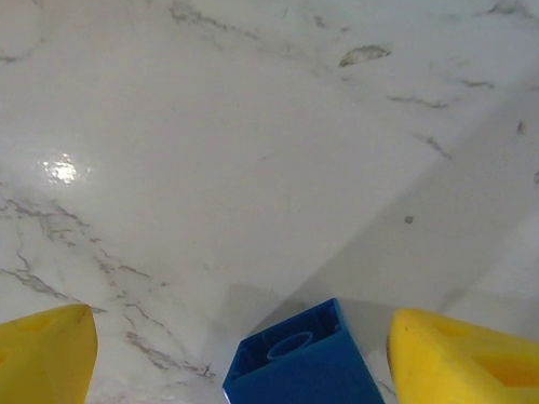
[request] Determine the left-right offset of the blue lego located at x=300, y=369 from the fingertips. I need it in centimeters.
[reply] Right 1.3 centimeters
